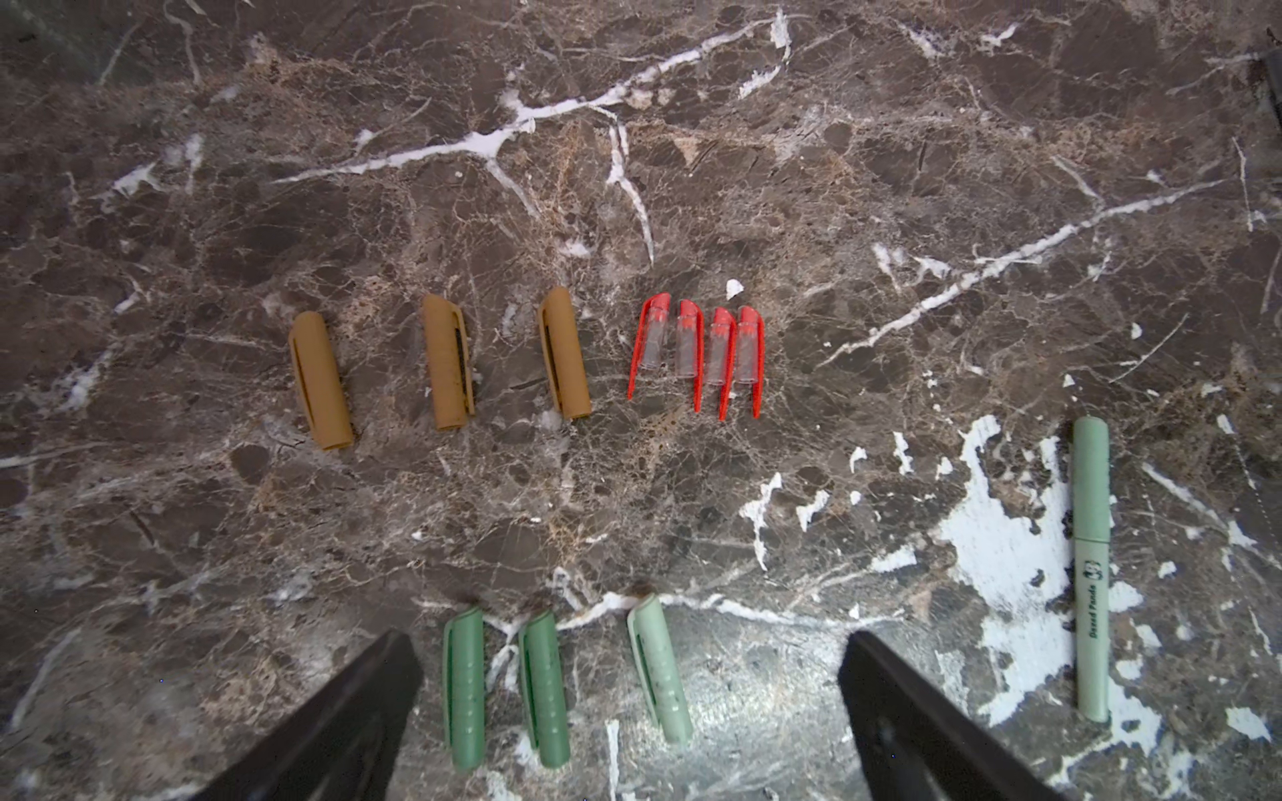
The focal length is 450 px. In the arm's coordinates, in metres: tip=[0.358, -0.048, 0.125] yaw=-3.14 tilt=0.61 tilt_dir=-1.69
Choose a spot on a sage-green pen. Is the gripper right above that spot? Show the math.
Sage-green pen: pixel (1092, 529)
Spot straight below the gripper: (596, 553)
Gap right in the picture ≈ 0.247 m
Gap up in the picture ≈ 0.009 m
Picture right, in the arm's axes = (cos(yaw), sin(yaw)) = (cos(-3.14), sin(-3.14)) = (-1.000, -0.002)
Picture up, in the arm's axes = (-sin(yaw), cos(yaw)) = (0.002, -1.000)
Move = gap right × picture right + gap up × picture up = 0.247 × (-1.000, -0.002) + 0.009 × (0.002, -1.000) = (-0.247, -0.009) m
New position = tip + move = (0.358, -0.048) + (-0.247, -0.009) = (0.111, -0.057) m
Distance to move = √((-0.247)² + (-0.009)²) = 0.247 m
Lined up (within 0.02 m)? 0.247 ≥ 0.02, so no
